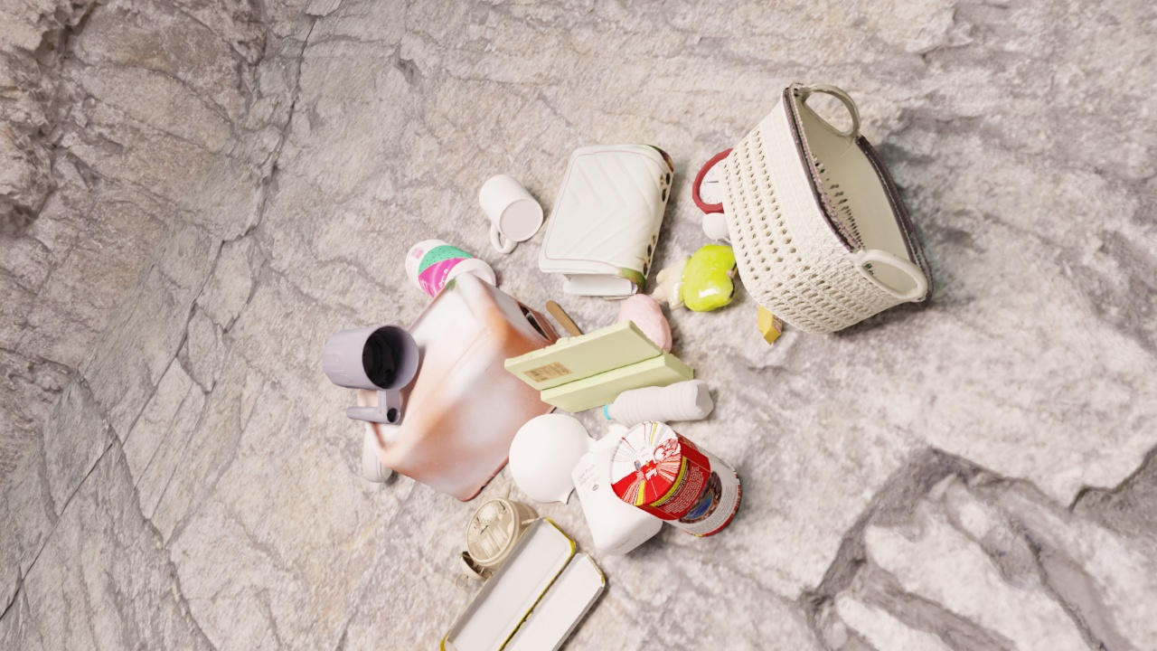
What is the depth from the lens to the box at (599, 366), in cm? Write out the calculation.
Edges: (505, 362), (693, 377)
Actual span across the view ≈ 22.1 cm
Apparent span = √((693 − 505)² + (377 − 362)²) = 189 px
Focal length ≈ 830 px
Depth = focal length × actual span ÷ apparent span = 830 × 22.1 ÷ 189 = 97.1 cm
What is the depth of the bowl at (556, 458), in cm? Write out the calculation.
Edges: (551, 413), (551, 502)
Actual span across the view ≈ 11.1 cm
Apparent span = 502 − 413 = 89 px
Depth = focal length × actual span ÷ apparent span = 830 × 11.1 ÷ 89 = 103.5 cm
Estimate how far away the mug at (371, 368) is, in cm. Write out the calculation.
Edges: (374, 326), (375, 423)
Actual span across the view ≈ 12.5 cm
Apparent span = √((375 − 374)² + (423 − 326)²) = 97 px
Depth = focal length × actual span ÷ apparent span = 830 × 12.5 ÷ 97 = 107.0 cm
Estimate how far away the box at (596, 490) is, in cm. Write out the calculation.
Edges: (595, 441), (634, 549)
Actual span across the view ≈ 12.8 cm
Apparent span = √((634 − 595)² + (549 − 441)²) = 115 px
Depth = focal length × actual span ÷ apparent span = 830 × 12.8 ÷ 115 = 92.4 cm
